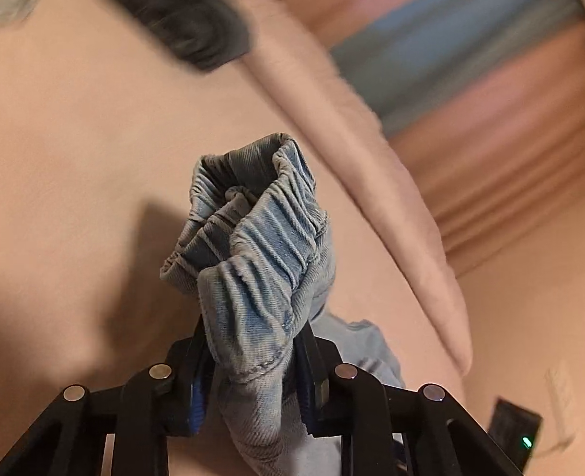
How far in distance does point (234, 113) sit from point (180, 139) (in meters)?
0.135

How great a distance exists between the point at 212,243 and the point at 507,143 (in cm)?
155.5

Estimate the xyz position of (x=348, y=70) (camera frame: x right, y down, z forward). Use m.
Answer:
(0.246, -0.688, 1.093)

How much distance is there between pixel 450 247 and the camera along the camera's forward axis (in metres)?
1.479

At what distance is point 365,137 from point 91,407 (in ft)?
2.841

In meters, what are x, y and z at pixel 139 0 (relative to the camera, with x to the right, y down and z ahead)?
(-0.156, -0.261, 0.215)

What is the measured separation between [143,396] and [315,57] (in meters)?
0.982

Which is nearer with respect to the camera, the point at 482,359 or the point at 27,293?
the point at 27,293

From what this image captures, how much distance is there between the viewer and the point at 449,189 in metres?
1.307

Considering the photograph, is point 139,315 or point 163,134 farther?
point 163,134

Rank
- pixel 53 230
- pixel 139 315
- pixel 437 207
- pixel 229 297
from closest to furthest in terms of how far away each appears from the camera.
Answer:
pixel 229 297
pixel 53 230
pixel 139 315
pixel 437 207

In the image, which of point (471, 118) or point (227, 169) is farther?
point (471, 118)

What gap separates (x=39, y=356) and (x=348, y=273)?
1.179 feet

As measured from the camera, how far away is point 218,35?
275 mm

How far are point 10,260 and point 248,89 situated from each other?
419 mm

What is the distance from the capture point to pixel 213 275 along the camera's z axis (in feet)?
0.260

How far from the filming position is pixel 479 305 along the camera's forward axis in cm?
130.0

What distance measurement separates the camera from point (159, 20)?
0.767 feet

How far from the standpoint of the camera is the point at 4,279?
0.078 metres

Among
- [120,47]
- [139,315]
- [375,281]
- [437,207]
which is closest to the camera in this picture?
[139,315]

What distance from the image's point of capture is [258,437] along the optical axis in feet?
0.292

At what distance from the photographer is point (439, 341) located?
730mm

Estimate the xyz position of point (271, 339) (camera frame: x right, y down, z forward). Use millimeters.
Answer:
(-6, 29, 82)
